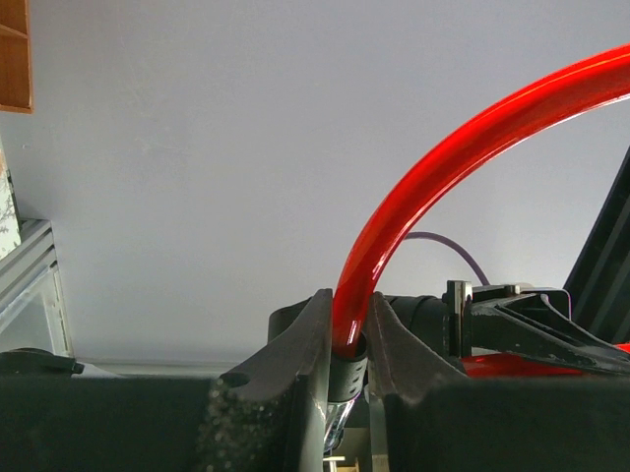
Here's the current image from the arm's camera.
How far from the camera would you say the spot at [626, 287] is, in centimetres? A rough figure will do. 183cm
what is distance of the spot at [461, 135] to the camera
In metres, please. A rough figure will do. 0.10m
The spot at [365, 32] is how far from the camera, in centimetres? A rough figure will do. 60cm
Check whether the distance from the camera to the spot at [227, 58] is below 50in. Yes
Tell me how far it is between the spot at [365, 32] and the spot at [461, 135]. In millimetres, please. 562mm
